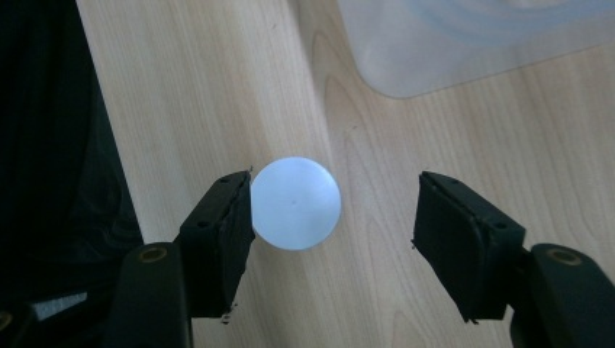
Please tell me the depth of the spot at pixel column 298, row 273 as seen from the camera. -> 18.8 cm
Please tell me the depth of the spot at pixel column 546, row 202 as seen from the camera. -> 19.3 cm
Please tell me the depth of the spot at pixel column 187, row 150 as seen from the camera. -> 18.8 cm
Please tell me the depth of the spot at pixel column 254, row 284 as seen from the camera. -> 18.7 cm
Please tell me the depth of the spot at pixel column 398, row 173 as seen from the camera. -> 19.1 cm
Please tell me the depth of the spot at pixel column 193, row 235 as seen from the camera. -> 7.0 cm
